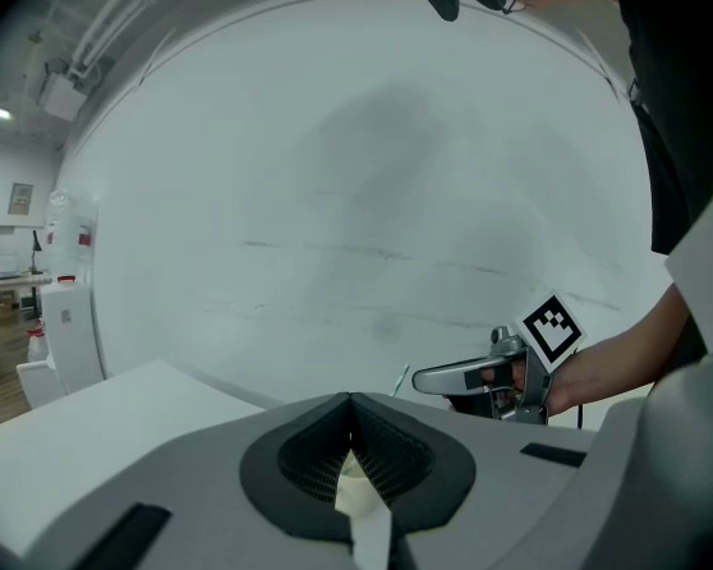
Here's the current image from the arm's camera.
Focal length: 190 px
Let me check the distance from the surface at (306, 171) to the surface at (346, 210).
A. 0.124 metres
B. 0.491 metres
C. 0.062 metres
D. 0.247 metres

A

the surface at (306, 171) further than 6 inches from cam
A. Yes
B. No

A

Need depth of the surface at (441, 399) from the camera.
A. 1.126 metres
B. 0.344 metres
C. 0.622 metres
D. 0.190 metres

B

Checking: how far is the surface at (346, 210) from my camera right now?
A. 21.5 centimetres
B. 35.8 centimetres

B

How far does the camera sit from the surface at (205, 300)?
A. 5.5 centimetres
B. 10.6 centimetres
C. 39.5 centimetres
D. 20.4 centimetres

C

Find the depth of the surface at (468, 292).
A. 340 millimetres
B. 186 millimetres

A

